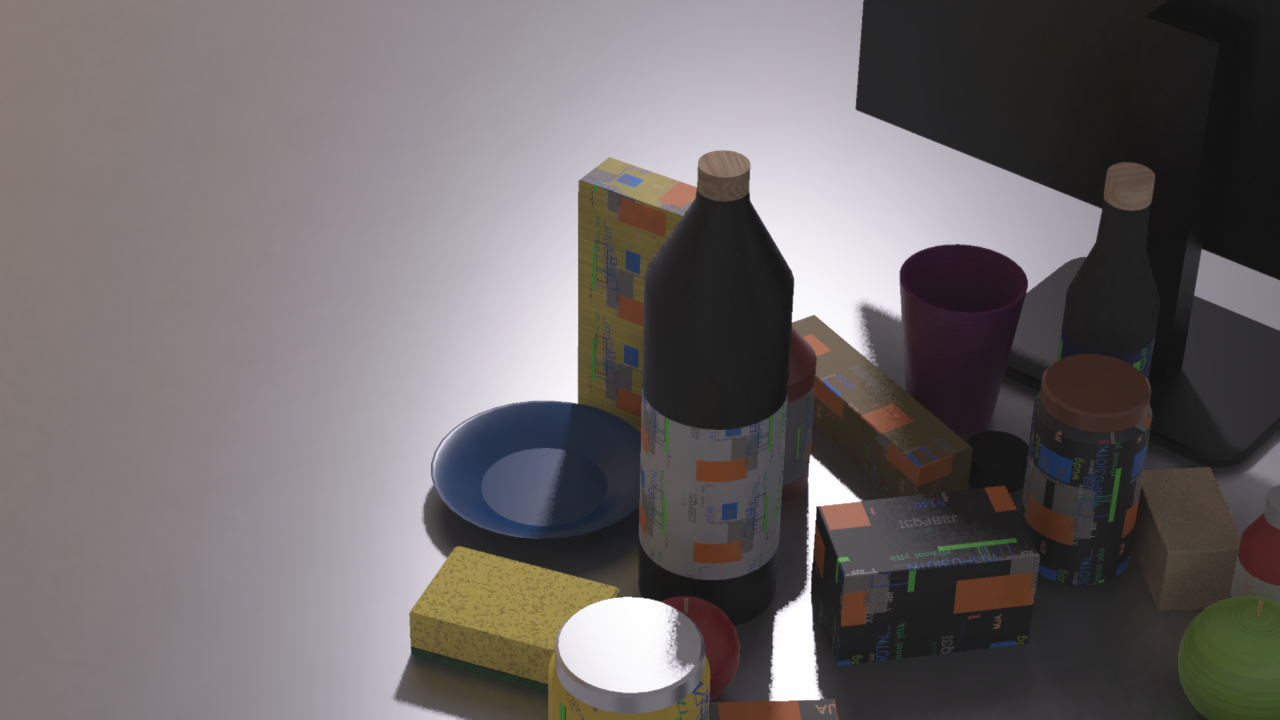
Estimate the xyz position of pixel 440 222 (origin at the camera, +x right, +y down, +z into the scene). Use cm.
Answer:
(-15.3, -10.6, 201.7)

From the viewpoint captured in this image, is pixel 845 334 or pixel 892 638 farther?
pixel 845 334

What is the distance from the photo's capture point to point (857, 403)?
1.764 metres

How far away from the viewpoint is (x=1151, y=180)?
163.9 cm

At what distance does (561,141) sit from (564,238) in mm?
146

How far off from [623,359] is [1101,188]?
35.9 cm

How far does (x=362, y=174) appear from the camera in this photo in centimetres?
207.4

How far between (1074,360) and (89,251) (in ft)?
2.522

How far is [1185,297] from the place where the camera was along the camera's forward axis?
1.809 m

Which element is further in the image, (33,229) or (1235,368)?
(33,229)

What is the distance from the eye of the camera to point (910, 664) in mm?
1611

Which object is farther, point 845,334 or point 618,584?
point 845,334

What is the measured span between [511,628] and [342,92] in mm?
732

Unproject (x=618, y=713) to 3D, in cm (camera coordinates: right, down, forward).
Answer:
(-1.1, 18.5, 137.5)

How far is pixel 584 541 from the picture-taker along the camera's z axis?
1704 millimetres

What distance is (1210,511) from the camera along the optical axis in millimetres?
1662

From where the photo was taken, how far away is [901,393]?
1774 millimetres
